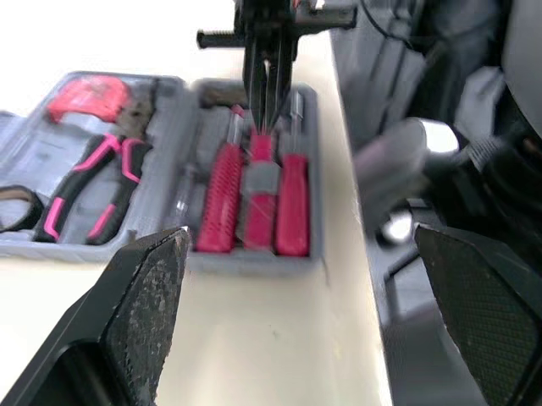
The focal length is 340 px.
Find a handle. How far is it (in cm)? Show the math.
Location: (292, 215)
Opposite edges: (279, 205), (308, 205)
Size in the image = 308 - 279 = 29 px
Real size ≈ 2.1 cm
Depth = focal length × real size / size in the image = 340 × 2.1 / 29 = 24.6 cm
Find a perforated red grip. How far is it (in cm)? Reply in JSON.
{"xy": [215, 238], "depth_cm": 21.0}
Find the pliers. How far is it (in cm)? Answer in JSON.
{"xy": [129, 144], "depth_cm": 26.2}
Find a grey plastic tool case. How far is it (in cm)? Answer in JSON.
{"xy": [44, 150], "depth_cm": 26.1}
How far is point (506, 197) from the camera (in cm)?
28.2
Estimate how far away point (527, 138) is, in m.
0.257
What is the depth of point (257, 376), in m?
0.178
